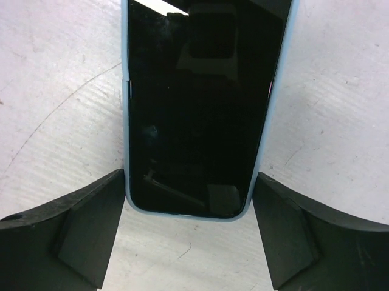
How far are the tips of the gripper jaws from the light blue case @ (126, 139) (cm)?
4.5
